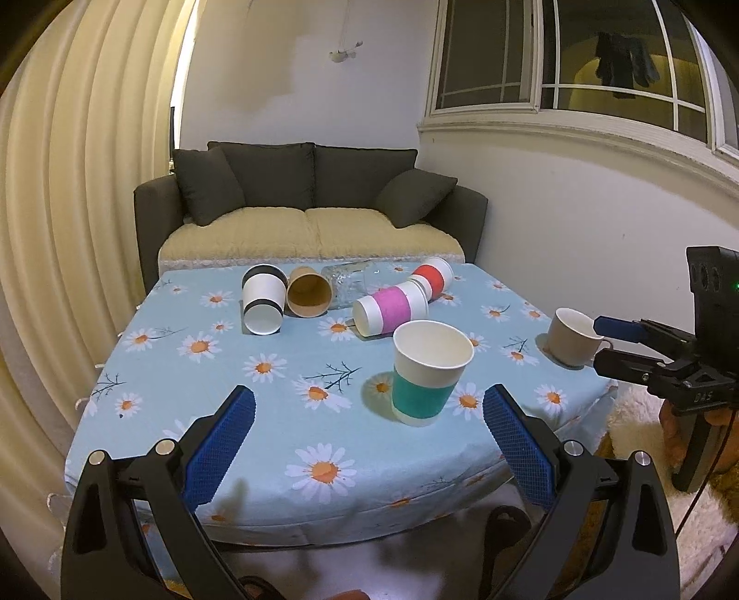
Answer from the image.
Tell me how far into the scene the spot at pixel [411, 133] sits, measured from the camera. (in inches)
56.8 inches
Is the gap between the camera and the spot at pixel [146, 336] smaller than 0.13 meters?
no
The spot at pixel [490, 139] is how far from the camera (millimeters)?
962 millimeters
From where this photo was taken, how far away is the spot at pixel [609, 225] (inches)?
22.3 inches
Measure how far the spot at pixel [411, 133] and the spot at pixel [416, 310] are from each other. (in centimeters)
148.4 centimeters
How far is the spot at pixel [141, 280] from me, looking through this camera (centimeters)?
96.8 centimeters
